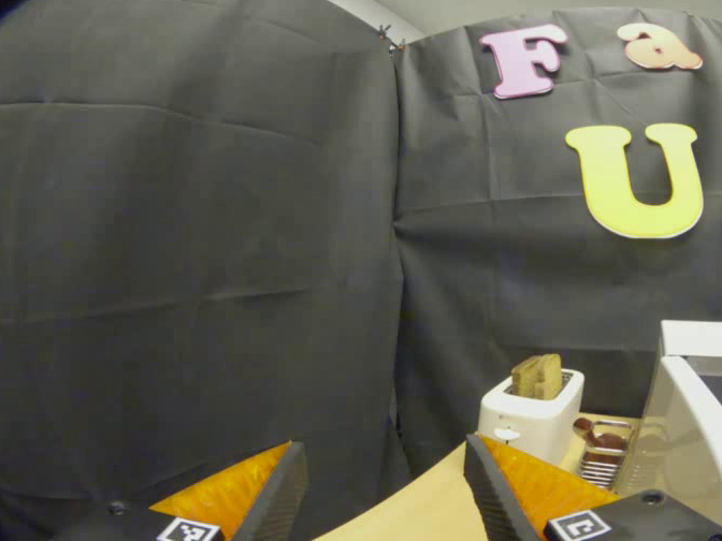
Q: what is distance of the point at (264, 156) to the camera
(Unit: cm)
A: Approximately 68cm
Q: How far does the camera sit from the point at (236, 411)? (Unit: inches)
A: Approximately 23in
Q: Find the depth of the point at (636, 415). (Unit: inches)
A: Approximately 22in
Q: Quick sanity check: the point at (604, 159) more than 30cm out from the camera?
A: Yes
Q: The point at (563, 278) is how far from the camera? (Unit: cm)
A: Approximately 69cm
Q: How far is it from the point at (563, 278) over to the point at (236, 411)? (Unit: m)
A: Approximately 0.77m
